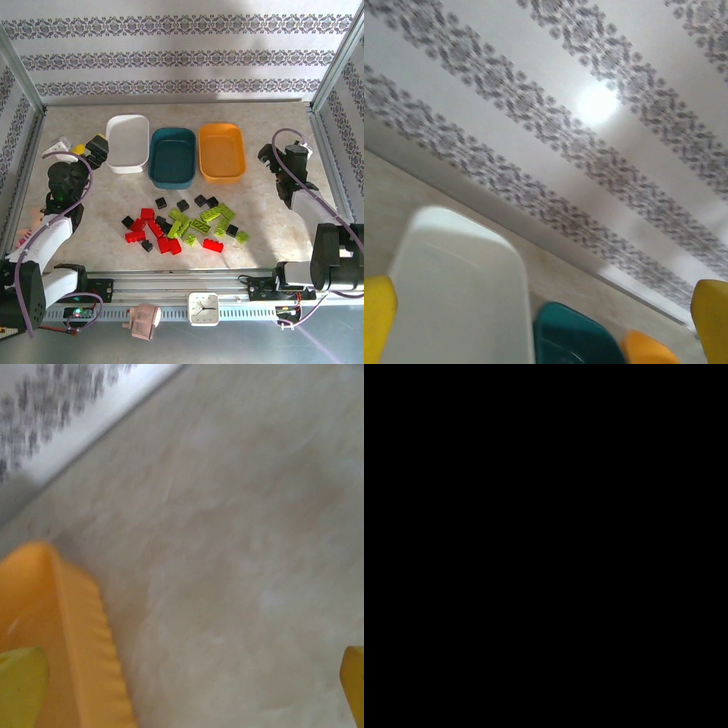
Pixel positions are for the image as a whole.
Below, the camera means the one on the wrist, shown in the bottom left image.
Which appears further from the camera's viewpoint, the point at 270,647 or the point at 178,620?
the point at 178,620

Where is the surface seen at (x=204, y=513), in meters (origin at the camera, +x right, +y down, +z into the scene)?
(0.022, -0.030, 0.276)

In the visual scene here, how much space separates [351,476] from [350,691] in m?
0.183

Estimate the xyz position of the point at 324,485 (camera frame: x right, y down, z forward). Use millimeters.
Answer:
(111, -47, 229)

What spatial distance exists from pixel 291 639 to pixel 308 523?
0.088 metres

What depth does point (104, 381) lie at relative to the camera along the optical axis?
39.2cm

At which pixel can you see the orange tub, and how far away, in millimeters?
(19, 606), 321 millimeters

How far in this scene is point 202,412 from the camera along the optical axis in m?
0.339

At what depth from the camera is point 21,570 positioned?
11.53 inches

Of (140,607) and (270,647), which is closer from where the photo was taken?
(270,647)

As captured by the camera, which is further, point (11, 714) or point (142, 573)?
point (142, 573)

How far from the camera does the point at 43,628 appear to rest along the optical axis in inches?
12.22

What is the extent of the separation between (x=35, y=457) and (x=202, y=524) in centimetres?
29.3

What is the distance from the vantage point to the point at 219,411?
0.327 meters

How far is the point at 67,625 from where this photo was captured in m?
0.206

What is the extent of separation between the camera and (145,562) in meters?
0.287

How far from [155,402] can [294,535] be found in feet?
0.914

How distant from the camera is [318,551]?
210 millimetres
